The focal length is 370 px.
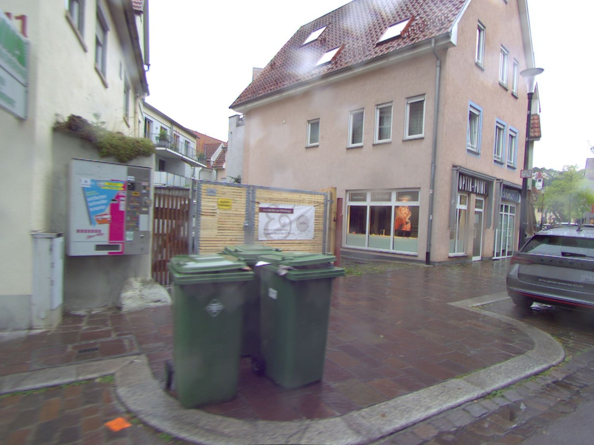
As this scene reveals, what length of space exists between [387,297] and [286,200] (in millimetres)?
6011

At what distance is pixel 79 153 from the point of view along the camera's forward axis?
16.0 feet

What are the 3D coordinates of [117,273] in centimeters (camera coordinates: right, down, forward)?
(-261, 71, 526)

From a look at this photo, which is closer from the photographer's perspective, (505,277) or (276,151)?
(505,277)

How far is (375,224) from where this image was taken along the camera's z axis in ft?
56.3

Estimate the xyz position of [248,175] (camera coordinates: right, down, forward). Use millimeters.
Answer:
(-2353, -2209, 17742)

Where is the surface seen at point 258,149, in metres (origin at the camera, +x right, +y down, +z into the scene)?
(-1.82, -3.30, 17.20)

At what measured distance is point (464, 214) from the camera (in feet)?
41.1

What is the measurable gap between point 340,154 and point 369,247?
3493mm

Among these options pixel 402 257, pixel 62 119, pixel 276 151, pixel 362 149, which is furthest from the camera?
pixel 276 151

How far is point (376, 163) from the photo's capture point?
1248 centimetres

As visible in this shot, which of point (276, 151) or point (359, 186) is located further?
point (276, 151)

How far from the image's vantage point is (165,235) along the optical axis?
6337 millimetres

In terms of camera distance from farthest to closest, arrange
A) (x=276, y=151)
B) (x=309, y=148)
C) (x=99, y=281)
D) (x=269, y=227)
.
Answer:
(x=276, y=151) > (x=309, y=148) > (x=269, y=227) > (x=99, y=281)

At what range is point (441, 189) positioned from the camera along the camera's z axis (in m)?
11.1

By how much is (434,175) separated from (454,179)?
34.2 inches

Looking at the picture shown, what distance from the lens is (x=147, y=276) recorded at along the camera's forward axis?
18.3 ft

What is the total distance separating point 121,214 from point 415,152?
913 centimetres

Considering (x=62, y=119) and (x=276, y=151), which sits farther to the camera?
(x=276, y=151)

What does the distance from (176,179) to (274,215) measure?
25.6 meters

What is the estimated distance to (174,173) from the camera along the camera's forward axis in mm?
30659

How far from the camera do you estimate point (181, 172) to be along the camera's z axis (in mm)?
32795

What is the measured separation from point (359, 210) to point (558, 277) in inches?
476
